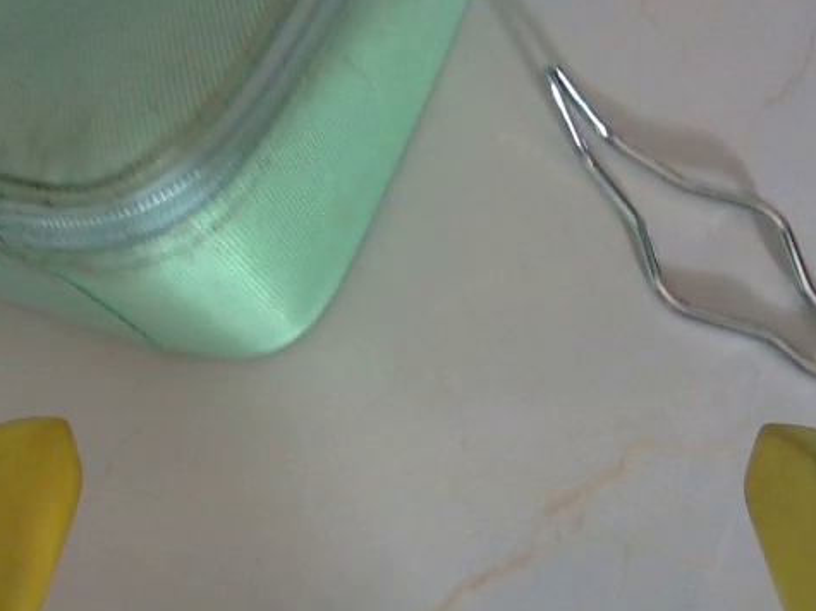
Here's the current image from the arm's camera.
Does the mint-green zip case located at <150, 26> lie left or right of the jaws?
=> left
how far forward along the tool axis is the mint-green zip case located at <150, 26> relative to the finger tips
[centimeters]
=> 9.5
